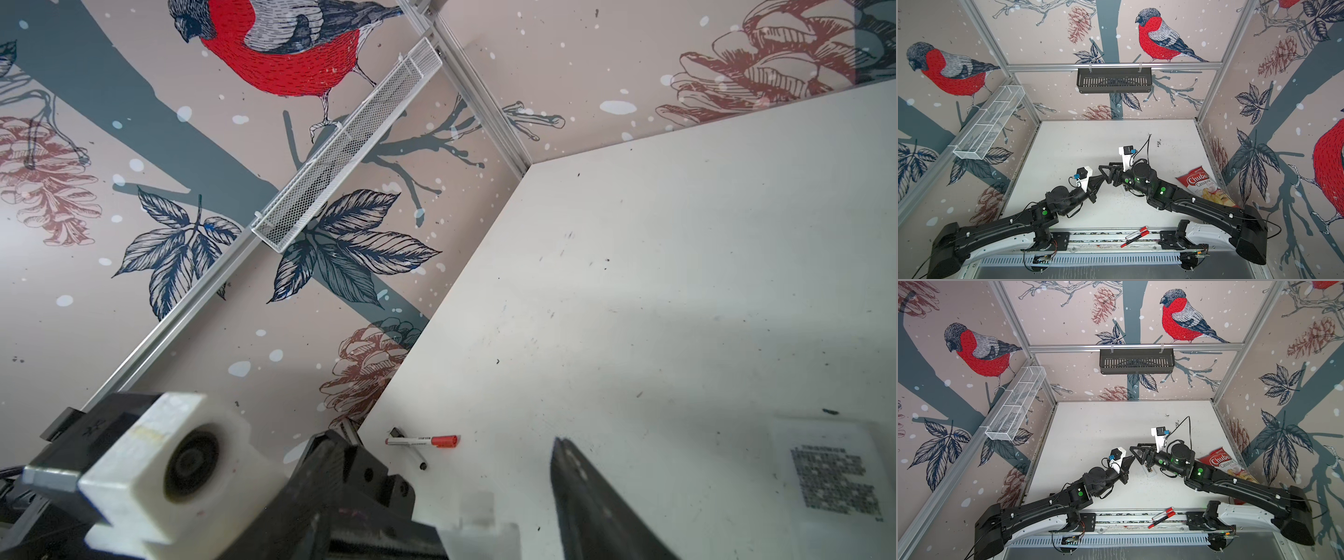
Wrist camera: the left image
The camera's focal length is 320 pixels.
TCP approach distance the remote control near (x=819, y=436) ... 91 millimetres
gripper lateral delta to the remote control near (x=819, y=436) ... right: 275 millimetres
